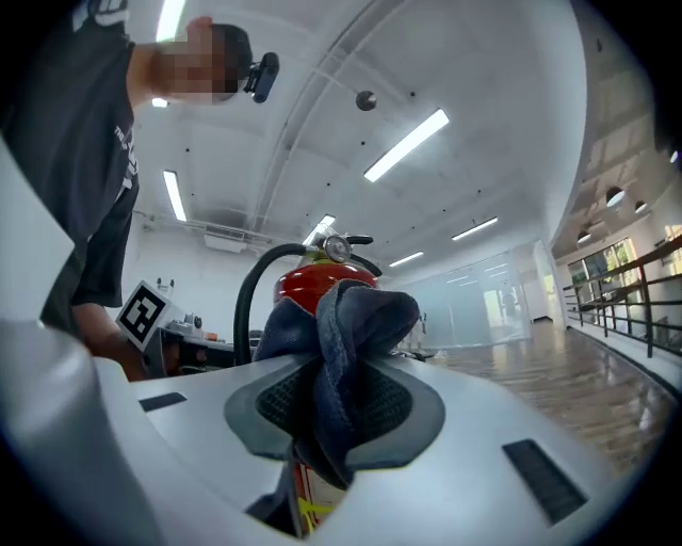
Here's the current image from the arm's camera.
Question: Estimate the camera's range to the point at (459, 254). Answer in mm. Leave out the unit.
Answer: 4458

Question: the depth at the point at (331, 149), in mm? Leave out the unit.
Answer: 2345

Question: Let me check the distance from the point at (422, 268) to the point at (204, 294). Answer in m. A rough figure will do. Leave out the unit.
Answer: 6.82

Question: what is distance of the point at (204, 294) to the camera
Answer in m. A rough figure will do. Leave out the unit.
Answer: 3.22

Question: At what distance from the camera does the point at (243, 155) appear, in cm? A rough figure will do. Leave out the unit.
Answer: 208

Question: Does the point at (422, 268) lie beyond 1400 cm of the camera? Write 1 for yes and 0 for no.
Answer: 0

